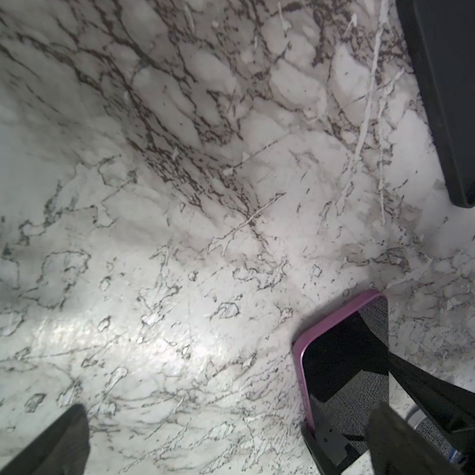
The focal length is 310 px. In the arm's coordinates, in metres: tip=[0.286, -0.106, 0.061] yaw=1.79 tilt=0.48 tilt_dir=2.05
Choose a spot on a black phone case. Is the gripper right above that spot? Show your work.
Black phone case: at (464, 28)
Spot straight below the gripper: (165, 325)
Gap right in the image ≈ 0.174 m
Gap up in the image ≈ 0.129 m
Image right, in the arm's axes = (cos(yaw), sin(yaw)) = (cos(1.79), sin(1.79)) = (-0.217, 0.976)
Image up, in the arm's axes = (-sin(yaw), cos(yaw)) = (-0.976, -0.217)
Move = gap right * image right + gap up * image up = 0.174 * (-0.217, 0.976) + 0.129 * (-0.976, -0.217) = (-0.164, 0.142) m
Target = tip + move = (0.286, -0.106) + (-0.164, 0.142) = (0.122, 0.036) m
Length of the move = sqrt((-0.164)^2 + 0.142^2) = 0.217 m
Lined up (within 0.02 m)? 0.217 >= 0.02, so no
